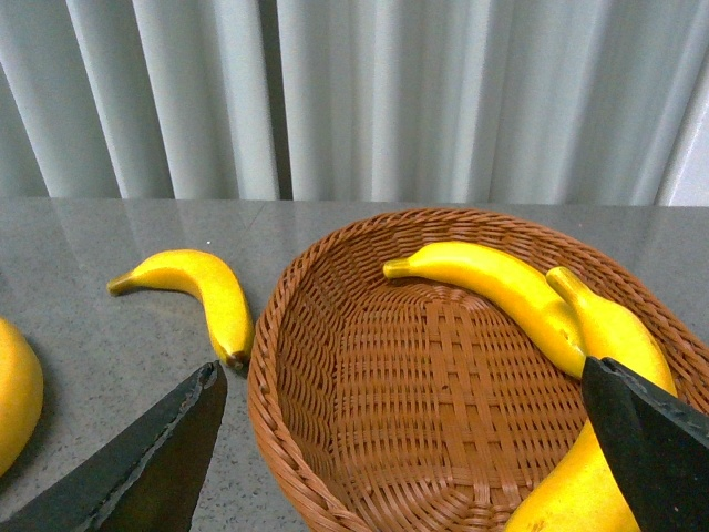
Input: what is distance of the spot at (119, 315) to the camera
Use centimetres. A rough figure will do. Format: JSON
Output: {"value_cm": 39}
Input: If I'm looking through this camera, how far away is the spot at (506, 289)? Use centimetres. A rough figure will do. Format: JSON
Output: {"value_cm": 35}
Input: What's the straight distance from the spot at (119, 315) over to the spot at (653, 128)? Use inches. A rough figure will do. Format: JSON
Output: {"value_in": 26}
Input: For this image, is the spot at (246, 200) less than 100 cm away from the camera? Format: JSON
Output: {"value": true}
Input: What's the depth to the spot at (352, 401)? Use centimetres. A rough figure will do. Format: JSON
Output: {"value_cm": 28}
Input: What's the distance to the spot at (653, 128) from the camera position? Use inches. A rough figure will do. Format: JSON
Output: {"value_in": 22}
